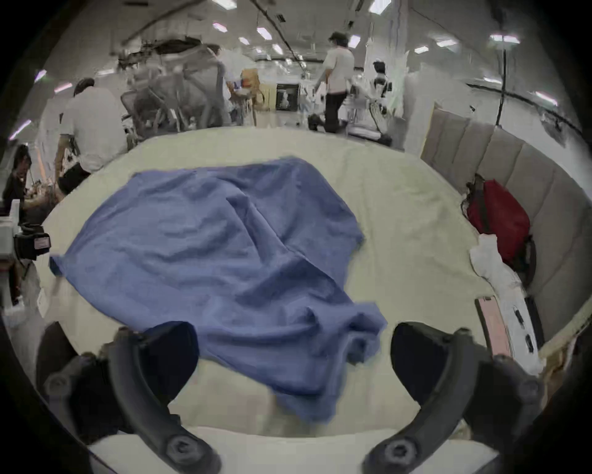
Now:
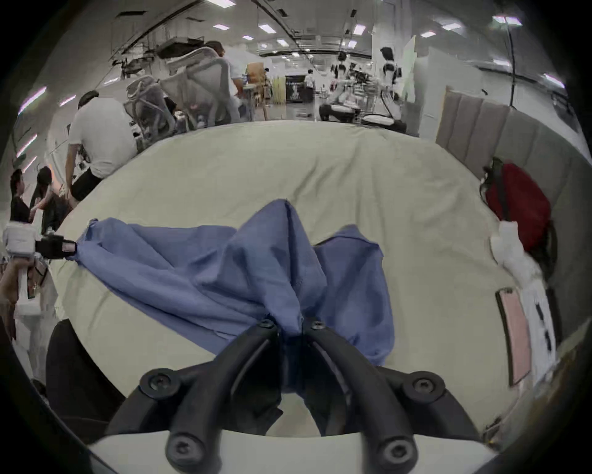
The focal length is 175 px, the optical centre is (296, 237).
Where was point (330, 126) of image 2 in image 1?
[320, 138]
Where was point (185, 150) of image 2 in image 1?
[176, 151]
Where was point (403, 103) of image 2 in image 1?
[391, 117]
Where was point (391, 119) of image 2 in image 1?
[378, 133]
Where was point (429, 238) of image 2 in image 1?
[413, 249]
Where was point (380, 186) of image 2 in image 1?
[369, 200]
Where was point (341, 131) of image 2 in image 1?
[331, 144]
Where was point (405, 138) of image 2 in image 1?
[392, 153]
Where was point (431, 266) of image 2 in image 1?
[416, 275]
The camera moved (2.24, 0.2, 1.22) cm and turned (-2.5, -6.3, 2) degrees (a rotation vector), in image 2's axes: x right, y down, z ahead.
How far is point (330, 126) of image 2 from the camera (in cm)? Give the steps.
Same point in image 1: (320, 138)
Lens distortion: too large to triangulate
Depth ≈ 70.2 cm
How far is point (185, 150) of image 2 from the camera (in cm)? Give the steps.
Same point in image 1: (176, 151)
Lens distortion: too large to triangulate
Depth ≈ 58.5 cm
